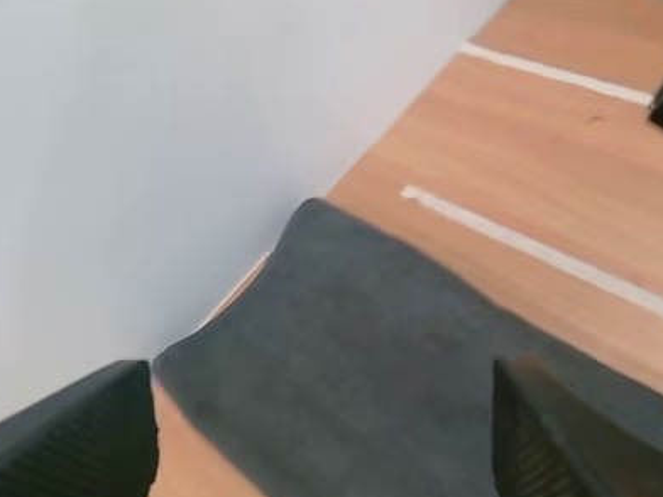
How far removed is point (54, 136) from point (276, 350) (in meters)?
0.197

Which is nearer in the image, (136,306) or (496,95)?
(136,306)

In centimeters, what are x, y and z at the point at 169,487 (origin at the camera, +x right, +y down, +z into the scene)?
(-10.3, 15.4, 44.1)

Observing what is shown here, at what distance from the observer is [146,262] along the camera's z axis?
447mm

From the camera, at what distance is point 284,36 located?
0.448 m

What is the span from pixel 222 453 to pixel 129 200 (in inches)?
6.86

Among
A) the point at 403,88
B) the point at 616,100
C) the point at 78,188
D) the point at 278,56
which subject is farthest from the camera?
the point at 403,88

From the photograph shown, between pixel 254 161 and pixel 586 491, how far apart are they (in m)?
0.420

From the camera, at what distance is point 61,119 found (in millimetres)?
363

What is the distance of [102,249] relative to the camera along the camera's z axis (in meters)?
0.417

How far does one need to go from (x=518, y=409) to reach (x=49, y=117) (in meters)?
0.324

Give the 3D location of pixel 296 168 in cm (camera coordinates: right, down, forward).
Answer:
(-2.6, -6.3, 51.1)

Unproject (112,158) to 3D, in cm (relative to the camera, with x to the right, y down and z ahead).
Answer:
(-12.7, -5.3, 39.5)

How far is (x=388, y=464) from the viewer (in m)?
0.389

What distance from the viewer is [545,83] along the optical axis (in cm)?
53.8

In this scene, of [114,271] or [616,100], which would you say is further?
[616,100]

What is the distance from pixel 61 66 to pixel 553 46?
405 millimetres

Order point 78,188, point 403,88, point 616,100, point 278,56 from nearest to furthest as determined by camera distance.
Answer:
point 78,188
point 278,56
point 616,100
point 403,88

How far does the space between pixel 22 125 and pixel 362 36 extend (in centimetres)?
25.7

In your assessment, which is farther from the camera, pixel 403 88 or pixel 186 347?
pixel 403 88

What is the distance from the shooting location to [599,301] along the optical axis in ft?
1.355

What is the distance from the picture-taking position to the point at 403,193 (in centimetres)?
52.0

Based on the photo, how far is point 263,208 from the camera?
0.504 m
